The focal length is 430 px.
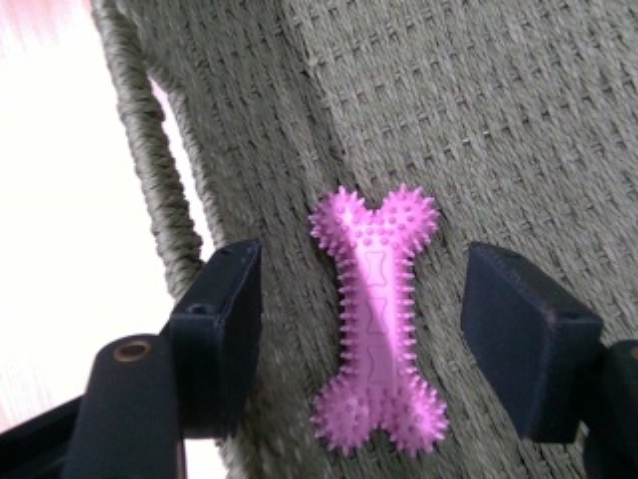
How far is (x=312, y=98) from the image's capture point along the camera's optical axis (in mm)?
236

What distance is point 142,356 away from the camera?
0.217 ft

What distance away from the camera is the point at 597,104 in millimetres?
215

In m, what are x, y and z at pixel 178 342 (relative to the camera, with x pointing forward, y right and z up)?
(0.070, -0.023, -0.017)

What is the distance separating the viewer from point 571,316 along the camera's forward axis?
68 mm

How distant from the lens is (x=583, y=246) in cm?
20.7

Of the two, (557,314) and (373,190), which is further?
(373,190)

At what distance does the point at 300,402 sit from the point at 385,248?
7.9cm

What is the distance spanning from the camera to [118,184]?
25.1 cm

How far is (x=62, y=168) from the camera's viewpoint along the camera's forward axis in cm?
25.8

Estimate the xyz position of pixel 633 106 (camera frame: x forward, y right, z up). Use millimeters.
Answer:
(213, 156, 66)

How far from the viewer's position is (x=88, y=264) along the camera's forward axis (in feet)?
0.811

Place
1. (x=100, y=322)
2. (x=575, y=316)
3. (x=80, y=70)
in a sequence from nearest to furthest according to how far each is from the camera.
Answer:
(x=575, y=316)
(x=100, y=322)
(x=80, y=70)

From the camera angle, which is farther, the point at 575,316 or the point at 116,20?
the point at 116,20

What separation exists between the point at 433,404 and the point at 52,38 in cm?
30.6

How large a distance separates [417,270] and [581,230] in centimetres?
8.1

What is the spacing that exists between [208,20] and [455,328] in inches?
8.64

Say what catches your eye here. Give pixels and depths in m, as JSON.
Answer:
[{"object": "pink spiked bone toy", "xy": [377, 320], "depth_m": 0.188}]
